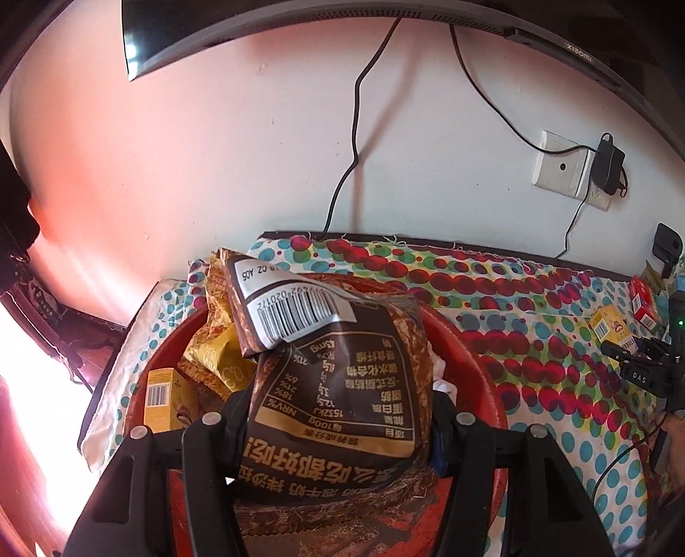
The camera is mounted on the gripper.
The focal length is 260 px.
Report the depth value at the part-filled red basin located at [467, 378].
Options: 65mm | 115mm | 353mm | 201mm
201mm
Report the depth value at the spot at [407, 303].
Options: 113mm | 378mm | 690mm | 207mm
113mm
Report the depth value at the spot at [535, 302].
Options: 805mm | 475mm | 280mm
280mm
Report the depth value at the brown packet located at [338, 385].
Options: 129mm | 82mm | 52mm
82mm
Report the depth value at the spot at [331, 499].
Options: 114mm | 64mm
64mm
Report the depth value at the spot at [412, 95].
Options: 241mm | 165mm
241mm
